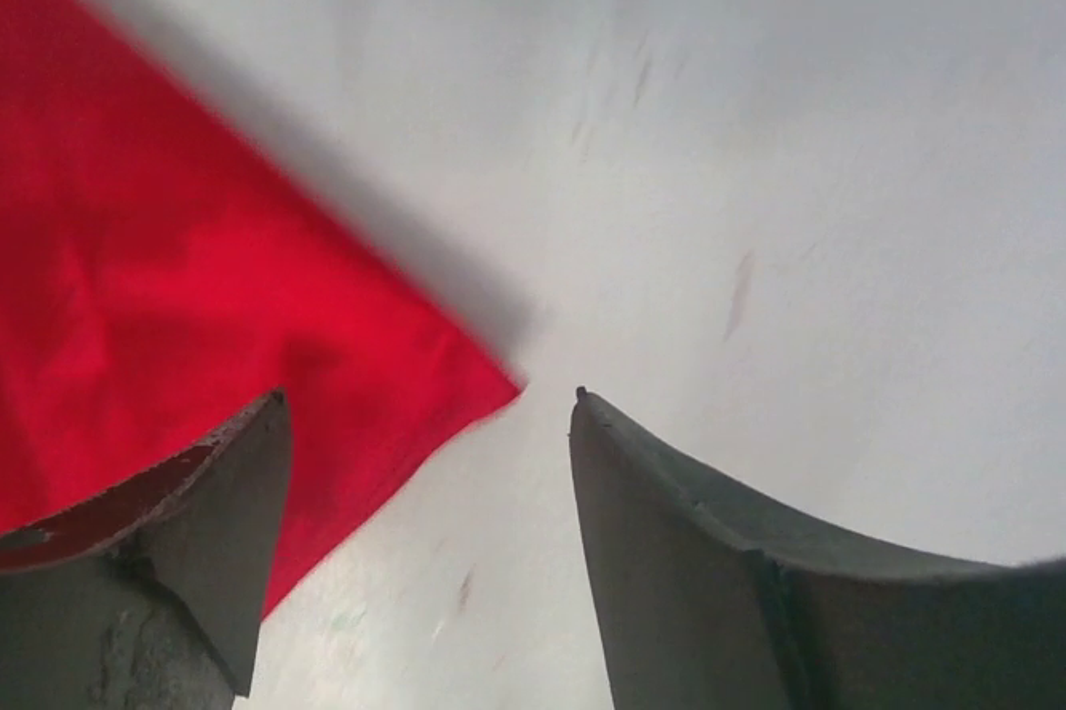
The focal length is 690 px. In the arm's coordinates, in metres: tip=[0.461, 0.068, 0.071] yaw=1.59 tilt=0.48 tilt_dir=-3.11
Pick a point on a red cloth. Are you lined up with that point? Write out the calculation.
Red cloth: at (51, 274)
Going straight down, the gripper lands at: (432, 305)
Offset right in the image ≈ -0.105 m
Offset up in the image ≈ 0.012 m
Image right, in the arm's axes = (cos(yaw), sin(yaw)) = (cos(1.59), sin(1.59)) = (-0.019, 1.000)
Image up, in the arm's axes = (-sin(yaw), cos(yaw)) = (-1.000, -0.019)
Move = offset right · image right + offset up · image up = -0.105 · (-0.019, 1.000) + 0.012 · (-1.000, -0.019) = (-0.010, -0.105) m
New position = tip + move = (0.461, 0.068) + (-0.010, -0.105) = (0.451, -0.037) m
Length of the move = √((-0.010)² + (-0.105)²) = 0.105 m
Lined up (within 0.02 m)? 0.105 ≥ 0.02, so no
